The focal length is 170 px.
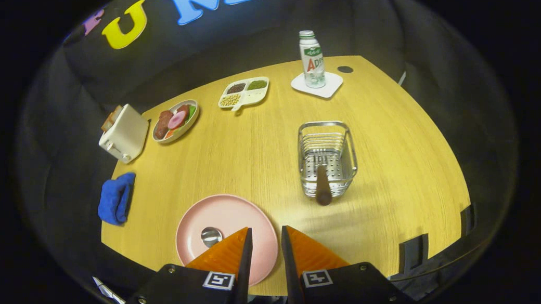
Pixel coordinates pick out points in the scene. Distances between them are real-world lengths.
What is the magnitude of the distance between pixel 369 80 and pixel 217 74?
598mm

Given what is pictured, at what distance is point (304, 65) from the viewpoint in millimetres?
407

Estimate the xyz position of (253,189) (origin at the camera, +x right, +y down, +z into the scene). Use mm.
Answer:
(-30, 75, 291)

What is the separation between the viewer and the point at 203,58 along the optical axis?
567mm

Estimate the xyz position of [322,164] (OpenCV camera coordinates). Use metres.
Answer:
(0.089, 0.025, 0.283)

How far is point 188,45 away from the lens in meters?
0.495

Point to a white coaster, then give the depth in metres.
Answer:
(331, 89), 0.430 metres

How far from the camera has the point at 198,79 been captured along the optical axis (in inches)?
25.96

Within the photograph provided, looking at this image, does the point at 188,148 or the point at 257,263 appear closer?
the point at 257,263

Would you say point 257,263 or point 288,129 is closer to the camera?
point 257,263

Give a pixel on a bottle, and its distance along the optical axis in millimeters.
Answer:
(312, 60), 373 millimeters

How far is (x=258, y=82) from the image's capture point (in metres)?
0.534

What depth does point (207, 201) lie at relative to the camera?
27.4 centimetres

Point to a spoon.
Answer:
(211, 236)

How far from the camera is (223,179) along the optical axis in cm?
32.1

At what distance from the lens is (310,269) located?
0.232 ft

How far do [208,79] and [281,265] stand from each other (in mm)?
792

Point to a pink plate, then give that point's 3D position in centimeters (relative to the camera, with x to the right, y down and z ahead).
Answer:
[227, 218], at (-7.3, 12.7, 25.8)

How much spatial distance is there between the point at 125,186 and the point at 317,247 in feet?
1.700

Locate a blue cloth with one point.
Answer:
(116, 197)

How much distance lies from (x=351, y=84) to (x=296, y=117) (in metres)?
0.243

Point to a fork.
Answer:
(323, 184)

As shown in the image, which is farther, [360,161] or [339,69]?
[339,69]
